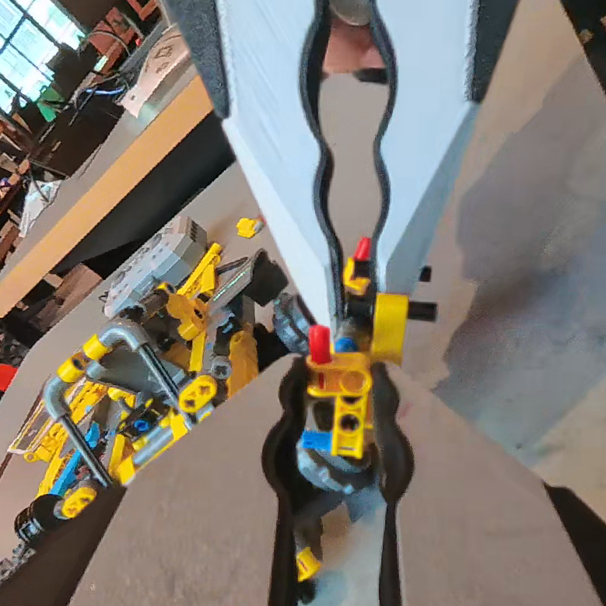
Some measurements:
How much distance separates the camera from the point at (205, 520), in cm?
8.5
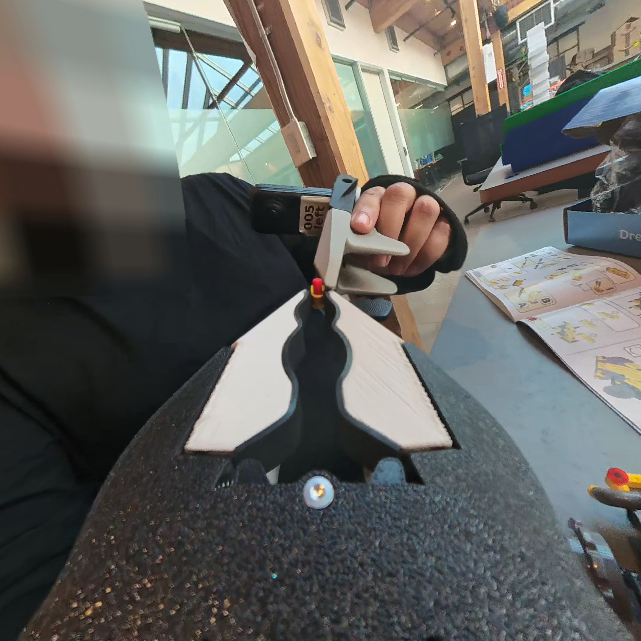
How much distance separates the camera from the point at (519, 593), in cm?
4.0
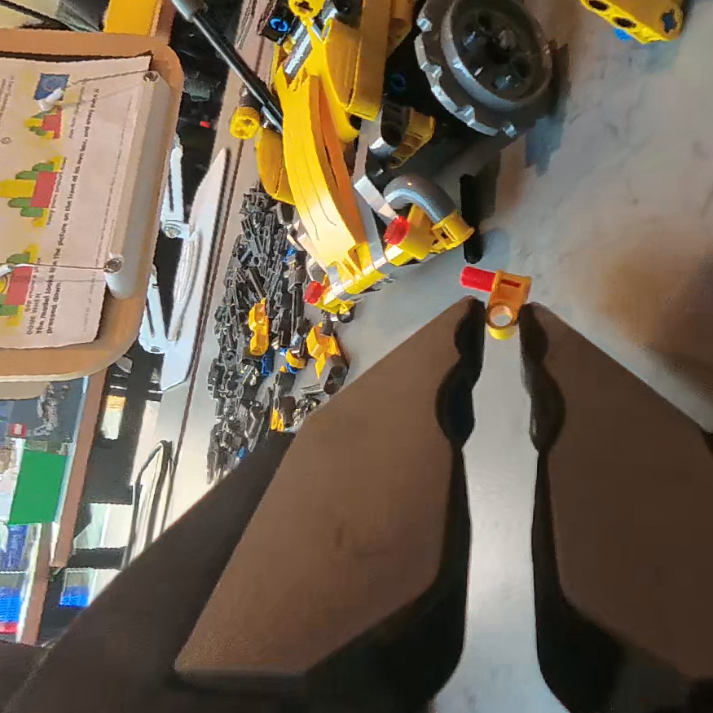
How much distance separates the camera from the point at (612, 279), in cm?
13.7
